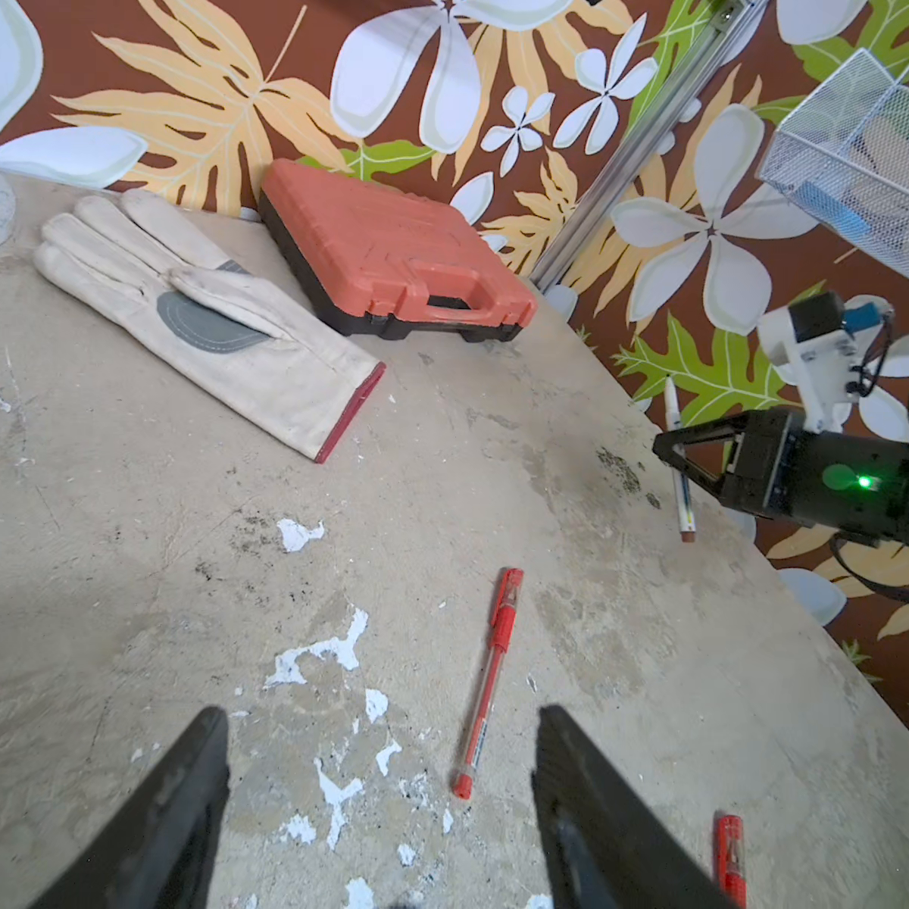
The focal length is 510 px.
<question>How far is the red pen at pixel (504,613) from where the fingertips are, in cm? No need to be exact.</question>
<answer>25 centimetres</answer>
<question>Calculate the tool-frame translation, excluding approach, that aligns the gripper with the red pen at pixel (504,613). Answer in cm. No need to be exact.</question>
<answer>right 8 centimetres and down 15 centimetres</answer>
